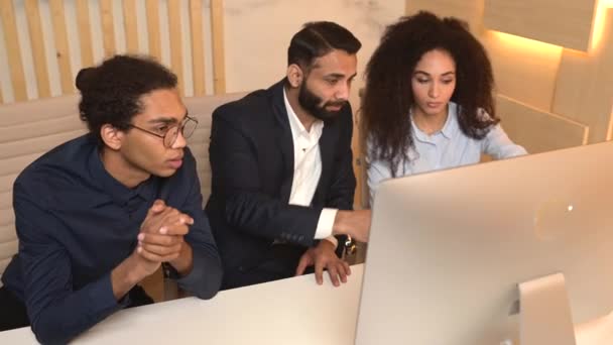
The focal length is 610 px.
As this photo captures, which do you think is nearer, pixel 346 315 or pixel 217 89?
pixel 346 315

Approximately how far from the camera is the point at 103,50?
2.63 meters

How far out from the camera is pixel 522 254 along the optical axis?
879 mm

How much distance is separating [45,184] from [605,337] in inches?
46.3

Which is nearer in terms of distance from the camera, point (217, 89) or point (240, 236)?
point (240, 236)

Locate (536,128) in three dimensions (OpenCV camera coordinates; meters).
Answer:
(0.83, -0.16, 2.18)

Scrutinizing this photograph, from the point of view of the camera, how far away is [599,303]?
3.36 feet

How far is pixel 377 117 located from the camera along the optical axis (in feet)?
6.03

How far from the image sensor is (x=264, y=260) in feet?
5.80

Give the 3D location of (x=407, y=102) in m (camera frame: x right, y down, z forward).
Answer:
(0.30, -0.21, 1.82)

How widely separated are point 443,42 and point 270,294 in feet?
3.06

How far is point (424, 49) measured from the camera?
5.81ft

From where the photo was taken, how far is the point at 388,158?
179 cm

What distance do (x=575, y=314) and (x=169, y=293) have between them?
1130 millimetres

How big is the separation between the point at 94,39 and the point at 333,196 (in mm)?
1390

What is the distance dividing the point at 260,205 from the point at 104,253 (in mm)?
398

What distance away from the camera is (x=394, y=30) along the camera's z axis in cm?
187

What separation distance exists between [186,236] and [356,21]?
6.64 ft

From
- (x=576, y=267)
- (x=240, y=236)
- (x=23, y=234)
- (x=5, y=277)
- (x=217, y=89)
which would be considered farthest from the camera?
(x=217, y=89)

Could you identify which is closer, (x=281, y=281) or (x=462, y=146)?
(x=281, y=281)

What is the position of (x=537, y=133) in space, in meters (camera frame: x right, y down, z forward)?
(0.83, -0.14, 2.17)

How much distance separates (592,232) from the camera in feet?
3.05

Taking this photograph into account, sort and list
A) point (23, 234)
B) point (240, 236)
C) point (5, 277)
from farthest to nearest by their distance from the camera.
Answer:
point (240, 236), point (5, 277), point (23, 234)
